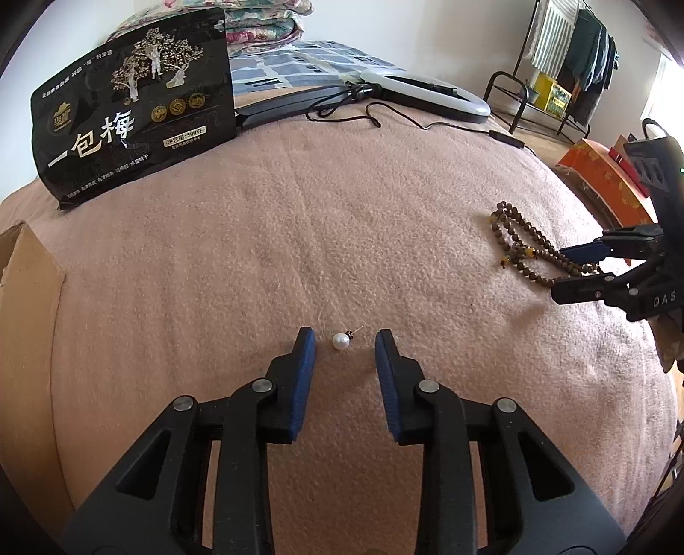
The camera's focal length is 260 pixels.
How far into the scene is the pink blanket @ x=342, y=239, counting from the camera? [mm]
about 164 mm
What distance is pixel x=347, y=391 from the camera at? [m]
about 0.112 m
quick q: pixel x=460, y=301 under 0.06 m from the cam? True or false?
false
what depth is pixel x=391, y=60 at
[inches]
about 47.8 in
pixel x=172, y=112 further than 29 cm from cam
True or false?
false
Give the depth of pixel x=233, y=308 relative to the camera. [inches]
about 5.1 in
